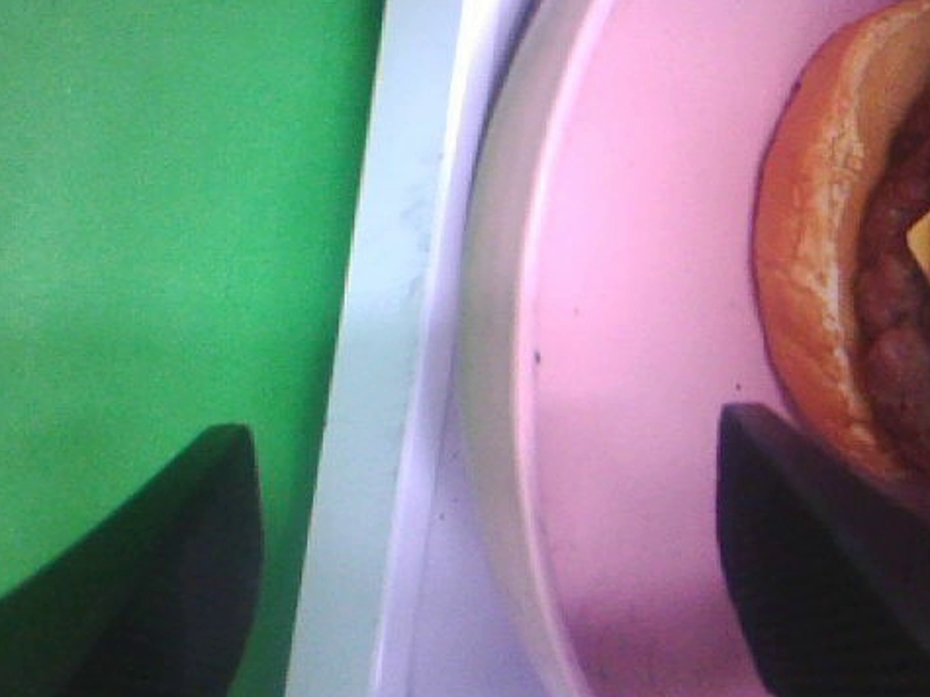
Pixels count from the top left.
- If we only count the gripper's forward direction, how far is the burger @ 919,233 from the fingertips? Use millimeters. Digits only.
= 70
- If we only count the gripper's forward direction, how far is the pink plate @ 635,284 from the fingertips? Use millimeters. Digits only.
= 80
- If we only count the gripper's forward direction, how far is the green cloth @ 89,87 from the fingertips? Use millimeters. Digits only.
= 71
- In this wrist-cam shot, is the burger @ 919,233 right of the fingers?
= yes
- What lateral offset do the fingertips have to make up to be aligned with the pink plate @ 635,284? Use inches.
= right by 1.3
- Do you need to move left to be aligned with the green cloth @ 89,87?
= yes
